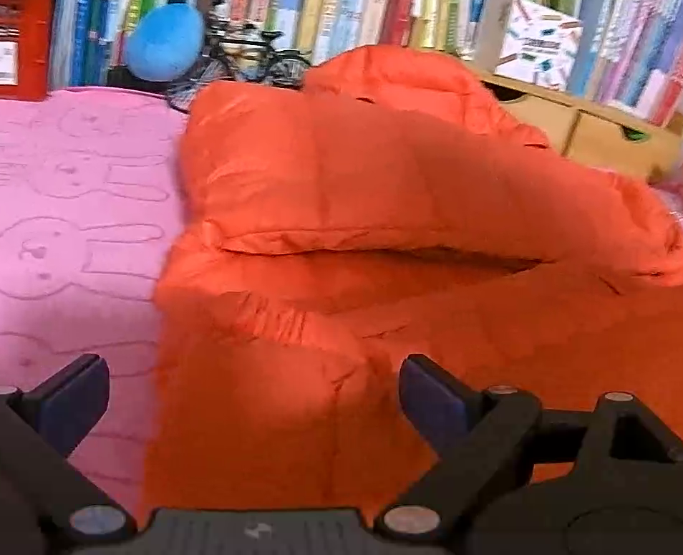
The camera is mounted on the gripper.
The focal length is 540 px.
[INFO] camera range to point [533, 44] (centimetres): 55.1
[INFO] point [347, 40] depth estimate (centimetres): 53.7
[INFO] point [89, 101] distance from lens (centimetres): 43.3
